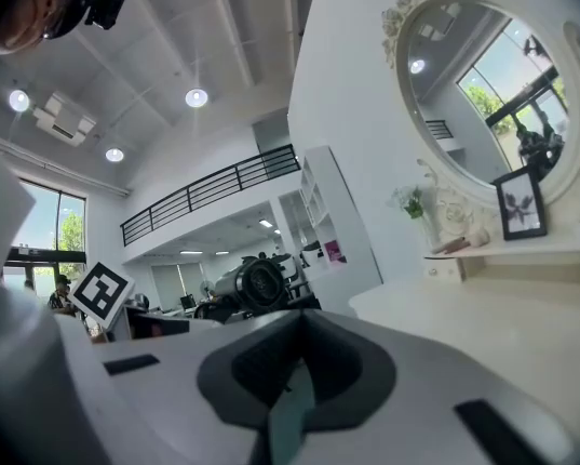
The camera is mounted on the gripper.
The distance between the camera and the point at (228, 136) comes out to 14 feet.
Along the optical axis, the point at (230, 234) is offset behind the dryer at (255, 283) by 16 feet.
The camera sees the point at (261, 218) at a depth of 15 feet.
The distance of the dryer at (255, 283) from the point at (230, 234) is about 17 feet.
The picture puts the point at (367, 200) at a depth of 4 feet.
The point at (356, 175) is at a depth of 4 feet.
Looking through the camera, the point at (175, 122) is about 14 feet away.
